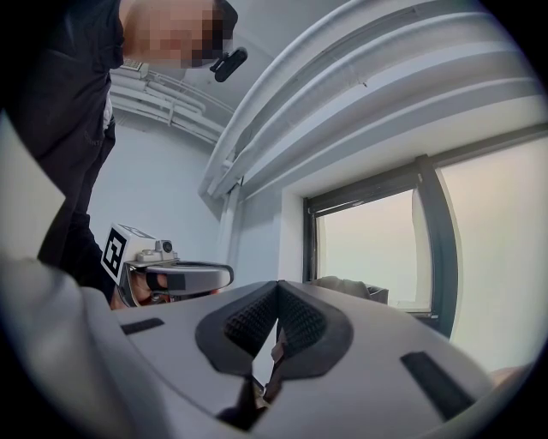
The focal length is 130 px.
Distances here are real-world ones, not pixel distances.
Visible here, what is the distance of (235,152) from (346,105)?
157.1 cm

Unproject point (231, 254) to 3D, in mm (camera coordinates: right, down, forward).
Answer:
(-543, 453, 1551)

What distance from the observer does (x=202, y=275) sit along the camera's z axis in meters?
0.14

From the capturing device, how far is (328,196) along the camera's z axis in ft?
3.30

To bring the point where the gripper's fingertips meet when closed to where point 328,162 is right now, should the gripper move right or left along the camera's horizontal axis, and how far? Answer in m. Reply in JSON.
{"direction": "right", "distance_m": 0.333}

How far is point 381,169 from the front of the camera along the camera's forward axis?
2.154ft

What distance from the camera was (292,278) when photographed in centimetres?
90.7

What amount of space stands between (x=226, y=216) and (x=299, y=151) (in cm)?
95.5

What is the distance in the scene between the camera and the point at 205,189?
1514mm

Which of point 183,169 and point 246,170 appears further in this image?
point 183,169

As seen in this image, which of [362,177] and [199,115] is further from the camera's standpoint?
[199,115]

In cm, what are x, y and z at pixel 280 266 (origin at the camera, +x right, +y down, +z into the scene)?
(3.9, 33.0, 85.7)

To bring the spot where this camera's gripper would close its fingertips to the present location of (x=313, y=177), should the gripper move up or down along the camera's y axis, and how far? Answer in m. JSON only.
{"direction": "up", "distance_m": 0.330}

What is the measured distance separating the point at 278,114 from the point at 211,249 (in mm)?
1579

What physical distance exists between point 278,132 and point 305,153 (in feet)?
0.97

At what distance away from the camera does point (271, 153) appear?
1.04 m

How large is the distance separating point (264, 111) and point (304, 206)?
4.771 ft

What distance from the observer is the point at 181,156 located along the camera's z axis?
4.775 feet

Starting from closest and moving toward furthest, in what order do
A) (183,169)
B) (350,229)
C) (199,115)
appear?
1. (350,229)
2. (199,115)
3. (183,169)

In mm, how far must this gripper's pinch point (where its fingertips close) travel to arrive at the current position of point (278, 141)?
859

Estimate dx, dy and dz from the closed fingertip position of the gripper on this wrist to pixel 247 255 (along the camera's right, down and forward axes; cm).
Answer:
(-27.0, 31.5, 114.4)

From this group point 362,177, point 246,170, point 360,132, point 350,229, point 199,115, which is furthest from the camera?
point 199,115

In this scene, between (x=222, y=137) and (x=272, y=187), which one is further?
(x=272, y=187)

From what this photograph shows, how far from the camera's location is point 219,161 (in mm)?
993

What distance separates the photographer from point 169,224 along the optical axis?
4.153 ft

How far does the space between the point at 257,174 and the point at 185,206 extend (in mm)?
1007

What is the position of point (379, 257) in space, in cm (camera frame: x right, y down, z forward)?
(66.5, 25.0, 67.0)
